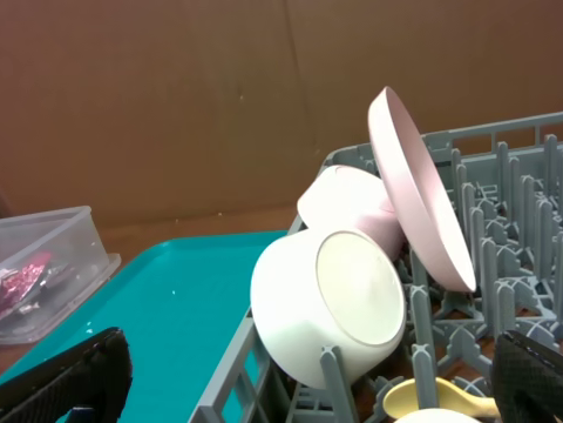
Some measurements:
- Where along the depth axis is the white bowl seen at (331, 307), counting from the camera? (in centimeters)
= 23.1
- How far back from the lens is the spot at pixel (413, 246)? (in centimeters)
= 25.2
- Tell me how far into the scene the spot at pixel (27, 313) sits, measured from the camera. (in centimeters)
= 49.7
